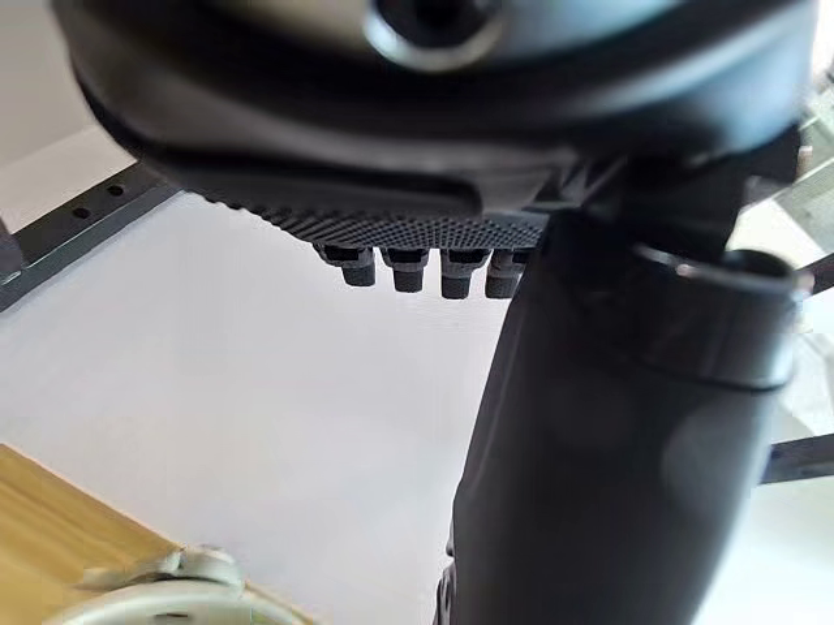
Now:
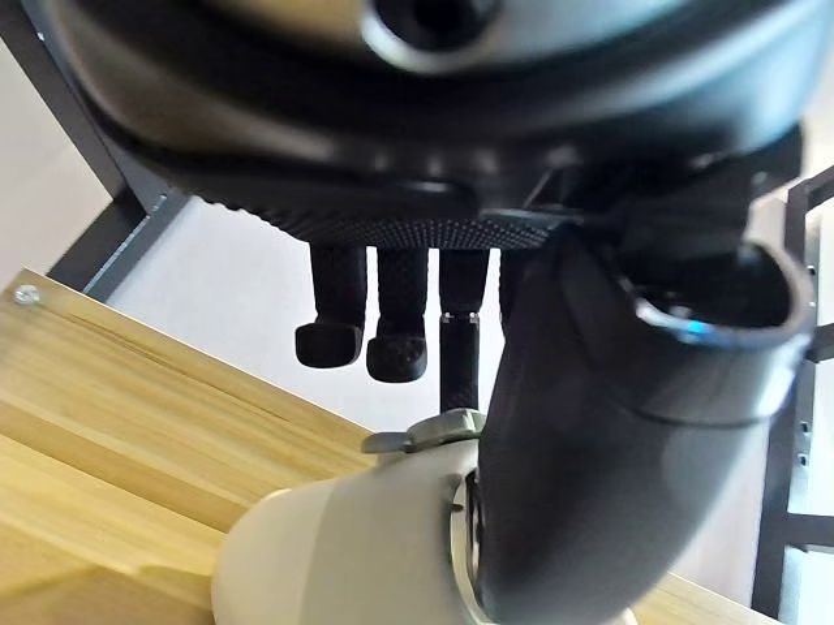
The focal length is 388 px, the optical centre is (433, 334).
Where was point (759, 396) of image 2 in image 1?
on the gripper
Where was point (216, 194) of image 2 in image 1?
on the gripper
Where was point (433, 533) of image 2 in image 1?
out of view
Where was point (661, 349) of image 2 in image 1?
on the gripper
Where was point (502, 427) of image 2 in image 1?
on the gripper
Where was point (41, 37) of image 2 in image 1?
out of view
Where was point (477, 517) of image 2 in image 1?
on the gripper
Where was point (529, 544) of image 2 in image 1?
on the gripper
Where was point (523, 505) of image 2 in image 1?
on the gripper
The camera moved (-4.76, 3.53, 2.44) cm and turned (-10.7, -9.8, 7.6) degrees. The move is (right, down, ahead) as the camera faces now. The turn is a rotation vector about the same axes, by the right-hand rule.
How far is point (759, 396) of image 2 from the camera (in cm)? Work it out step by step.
In image 1: it moves with the camera, so can't triangulate
Depth by eye: about 4.9 cm
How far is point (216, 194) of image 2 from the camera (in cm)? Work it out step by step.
In image 1: it moves with the camera, so can't triangulate
Depth by eye: about 5.8 cm
